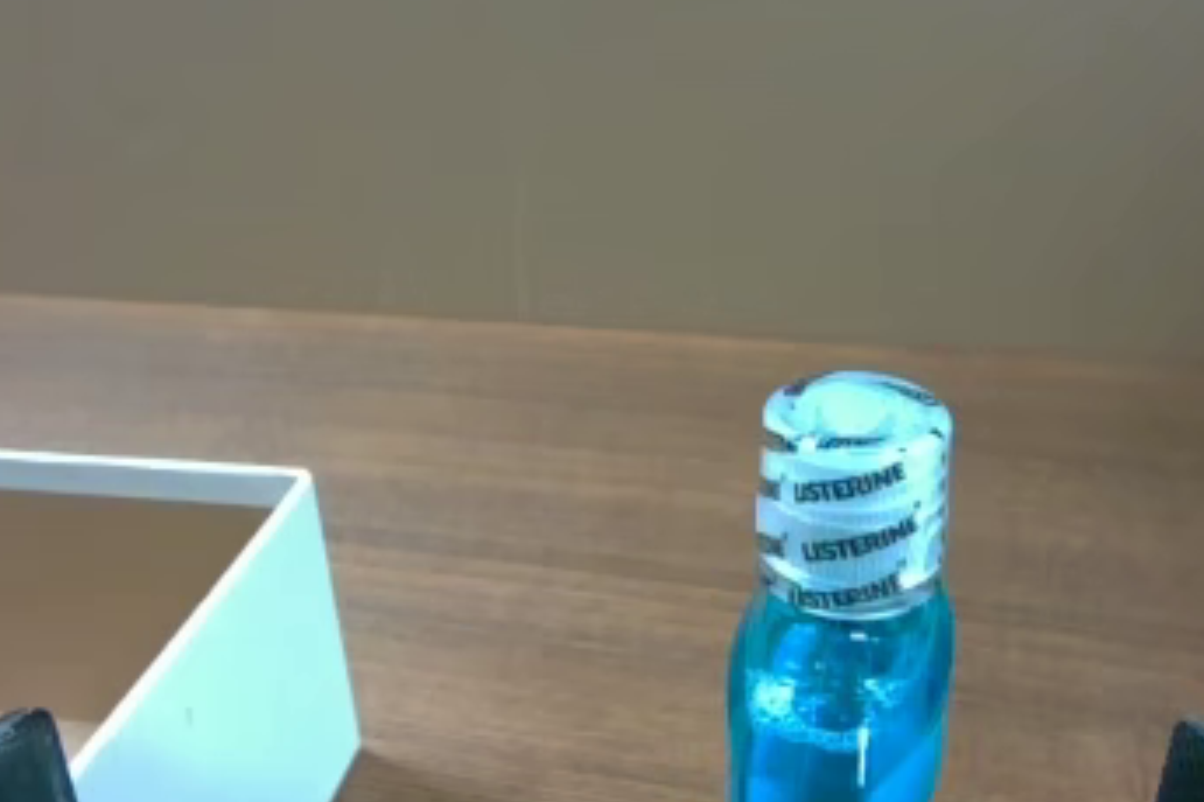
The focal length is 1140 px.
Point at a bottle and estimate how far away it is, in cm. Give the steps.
Position in the image: (845, 639)
Edge pixels: (729, 672), (945, 693)
Apparent span = sqrt((945 - 729)^2 + (693 - 672)^2) = 217 px
Physical span ≈ 3.7 cm
Distance = focal length * physical span / apparent span = 1140 * 3.7 / 217 = 19.4 cm
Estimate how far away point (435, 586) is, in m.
0.44
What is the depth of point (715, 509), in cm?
47.9
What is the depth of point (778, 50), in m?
0.56
